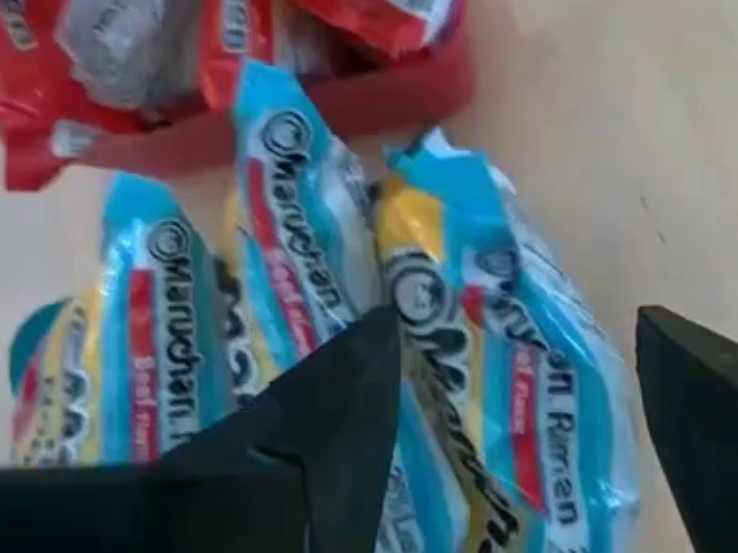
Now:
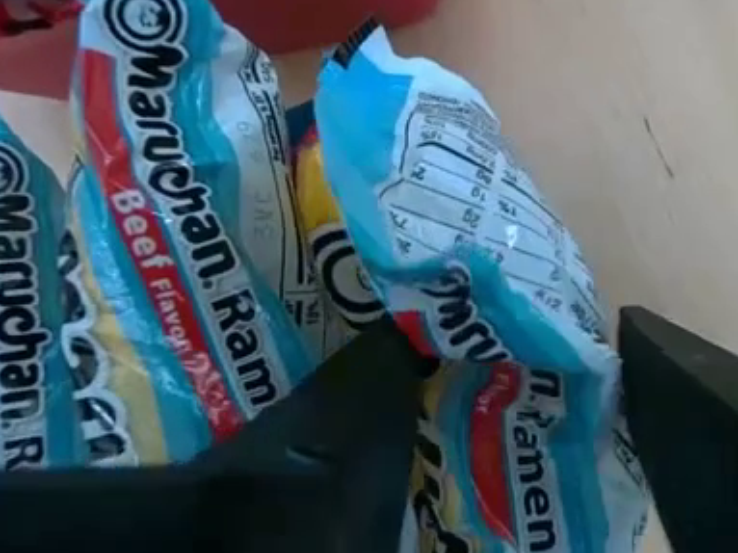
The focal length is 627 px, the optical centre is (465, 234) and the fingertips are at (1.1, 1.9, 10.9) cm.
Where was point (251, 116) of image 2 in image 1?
[348, 199]
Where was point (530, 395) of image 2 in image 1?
[549, 397]
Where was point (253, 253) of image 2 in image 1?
[352, 295]
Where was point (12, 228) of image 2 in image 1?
[180, 280]
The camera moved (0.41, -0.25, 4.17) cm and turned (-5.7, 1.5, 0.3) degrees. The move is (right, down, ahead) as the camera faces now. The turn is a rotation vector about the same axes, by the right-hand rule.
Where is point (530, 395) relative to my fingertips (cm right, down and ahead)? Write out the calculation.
Same point in image 1: (549, 397)
Lens distortion: small
With the camera's turn undone = (549, 397) rotated by (5.7, -1.5, -0.3) degrees = (531, 331)
Shift in y = 331 − 395 = -64 px
Pixels from centre = 331 − 234 = 97 px
Depth = (focal length × move down − pixels from centre × move ahead) ÷ shift = (627 × (-0.25) − 97 × 4.17) ÷ (-64) = (-156.75 − 404.49) ÷ (-64) = -561.24 ÷ (-64) = 8.8 cm
Right of the camera = (x − centre x) × depth ÷ focal length = (530 − 465) × 8.8 ÷ 627 = 0.9 cm
Down from the camera = (y − centre y) × depth ÷ focal length = (395 − 234) × 8.8 ÷ 627 = 2.3 cm
Offset = (right, down, depth) − fingertips = (0.9, 2.3, 8.8) − (1.1, 1.9, 10.9) = (-0.2, 0.4, -2.1) cm
Between the fingers? yes
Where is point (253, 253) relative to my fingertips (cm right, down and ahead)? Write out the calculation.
Same point in image 1: (352, 295)
Lens distortion: small
With the camera's turn undone = (352, 295) rotated by (5.7, -1.5, -0.3) degrees = (336, 233)
Shift in x = 336 − 253 = 83 px
Pixels from centre = 336 − 465 = -129 px
Depth = (focal length × move right − pixels from centre × move ahead) ÷ shift = (627 × 0.41 − (-129) × 4.17) ÷ 83 = (257.07 − (-537.93)) ÷ 83 = 795 ÷ 83 = 9.6 cm
Right of the camera = (x − centre x) × depth ÷ focal length = (253 − 465) × 9.6 ÷ 627 = -3.2 cm
Down from the camera = (y − centre y) × depth ÷ focal length = (253 − 234) × 9.6 ÷ 627 = 0.3 cm
Offset = (right, down, depth) − fingertips = (-3.2, 0.3, 9.6) − (1.1, 1.9, 10.9) = (-4.3, -1.6, -1.3) cm
Between the fingers? no
